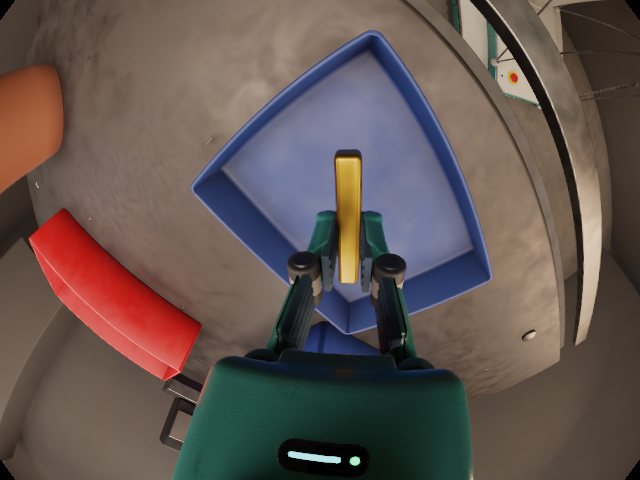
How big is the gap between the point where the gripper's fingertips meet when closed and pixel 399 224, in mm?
134

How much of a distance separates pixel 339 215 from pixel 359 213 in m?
0.01

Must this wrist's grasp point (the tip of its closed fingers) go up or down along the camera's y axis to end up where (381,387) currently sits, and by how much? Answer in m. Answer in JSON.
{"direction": "down", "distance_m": 0.034}

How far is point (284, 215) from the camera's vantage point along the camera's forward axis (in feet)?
0.85

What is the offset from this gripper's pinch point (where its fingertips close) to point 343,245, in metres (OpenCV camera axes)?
(-0.003, 0.003, 0.004)

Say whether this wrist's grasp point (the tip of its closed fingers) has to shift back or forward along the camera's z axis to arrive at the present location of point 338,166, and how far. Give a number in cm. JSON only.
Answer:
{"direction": "back", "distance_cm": 2.5}

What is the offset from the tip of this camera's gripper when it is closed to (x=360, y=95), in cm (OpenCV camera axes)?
(1.8, -12.6, 3.9)

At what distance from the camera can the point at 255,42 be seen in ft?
0.51

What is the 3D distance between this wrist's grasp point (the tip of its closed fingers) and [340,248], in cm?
0.8

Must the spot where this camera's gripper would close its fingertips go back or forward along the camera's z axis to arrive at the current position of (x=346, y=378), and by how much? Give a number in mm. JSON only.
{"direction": "back", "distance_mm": 86}

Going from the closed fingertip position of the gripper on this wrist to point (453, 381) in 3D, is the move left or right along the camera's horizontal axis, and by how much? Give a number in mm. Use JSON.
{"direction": "right", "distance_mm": 16}

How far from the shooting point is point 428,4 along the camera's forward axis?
0.14m

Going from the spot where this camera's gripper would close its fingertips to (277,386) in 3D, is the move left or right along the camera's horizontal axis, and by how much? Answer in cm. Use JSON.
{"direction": "left", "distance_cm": 2.7}

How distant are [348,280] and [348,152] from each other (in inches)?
3.35

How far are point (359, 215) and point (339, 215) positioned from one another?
11 mm

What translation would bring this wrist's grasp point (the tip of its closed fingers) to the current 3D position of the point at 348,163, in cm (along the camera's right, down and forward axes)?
(-0.3, -3.8, -2.7)

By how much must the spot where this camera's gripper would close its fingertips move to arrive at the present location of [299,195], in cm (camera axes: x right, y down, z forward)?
(-3.8, -4.8, 10.8)

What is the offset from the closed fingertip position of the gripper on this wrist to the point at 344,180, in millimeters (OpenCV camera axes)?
(-4, -30, -21)

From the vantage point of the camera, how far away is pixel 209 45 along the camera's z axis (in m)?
0.15

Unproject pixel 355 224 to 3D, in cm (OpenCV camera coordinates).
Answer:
(2.0, -0.9, 12.9)
